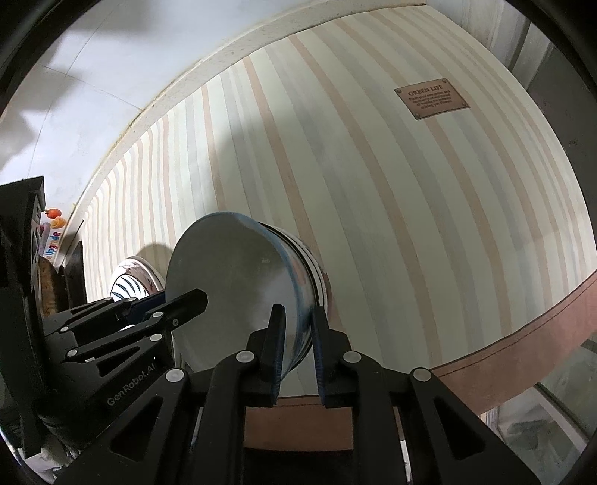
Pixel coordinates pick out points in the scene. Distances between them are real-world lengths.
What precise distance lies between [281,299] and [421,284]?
0.118 m

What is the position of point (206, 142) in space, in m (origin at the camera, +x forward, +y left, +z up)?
(0.270, 0.124, 0.150)

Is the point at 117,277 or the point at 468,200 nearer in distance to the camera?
the point at 468,200

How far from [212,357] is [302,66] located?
334 millimetres

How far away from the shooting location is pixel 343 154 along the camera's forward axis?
0.677 feet

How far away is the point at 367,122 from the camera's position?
19.8 cm

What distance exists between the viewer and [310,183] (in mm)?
217

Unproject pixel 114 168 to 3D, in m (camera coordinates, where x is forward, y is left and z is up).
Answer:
(0.367, 0.406, 0.188)

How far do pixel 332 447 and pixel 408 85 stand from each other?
0.414 metres

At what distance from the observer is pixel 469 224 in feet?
0.534

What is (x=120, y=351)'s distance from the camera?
81 millimetres

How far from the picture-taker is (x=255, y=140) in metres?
0.243

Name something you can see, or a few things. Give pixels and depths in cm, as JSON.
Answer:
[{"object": "bowl", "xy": [231, 294], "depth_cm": 17.5}, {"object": "brown label", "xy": [431, 99], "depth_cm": 17.4}]

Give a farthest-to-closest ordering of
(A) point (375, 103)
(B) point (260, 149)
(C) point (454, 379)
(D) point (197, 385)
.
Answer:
(B) point (260, 149) → (A) point (375, 103) → (C) point (454, 379) → (D) point (197, 385)

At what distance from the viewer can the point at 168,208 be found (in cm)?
28.8

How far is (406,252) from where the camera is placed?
183mm

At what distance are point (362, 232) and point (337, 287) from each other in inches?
2.09

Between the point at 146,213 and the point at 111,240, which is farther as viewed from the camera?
the point at 111,240
